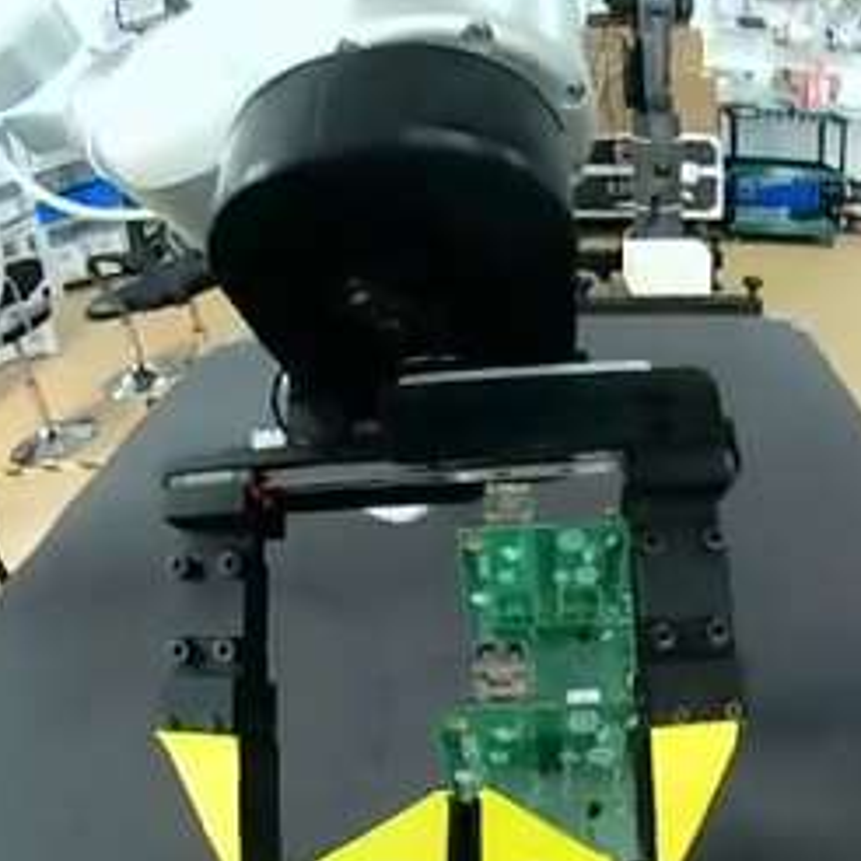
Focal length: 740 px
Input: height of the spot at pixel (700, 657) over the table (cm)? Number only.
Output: 18.1
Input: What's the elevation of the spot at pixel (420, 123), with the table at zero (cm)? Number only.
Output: 28.4
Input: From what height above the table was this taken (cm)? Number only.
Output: 29.4
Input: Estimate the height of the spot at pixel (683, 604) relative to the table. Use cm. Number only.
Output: 18.6
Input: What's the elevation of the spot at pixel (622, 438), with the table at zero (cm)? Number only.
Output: 21.2
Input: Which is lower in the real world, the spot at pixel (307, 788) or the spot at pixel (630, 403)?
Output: spot at pixel (307, 788)
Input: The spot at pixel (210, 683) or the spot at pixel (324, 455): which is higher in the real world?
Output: spot at pixel (324, 455)
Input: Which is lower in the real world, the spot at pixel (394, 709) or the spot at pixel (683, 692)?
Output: spot at pixel (394, 709)
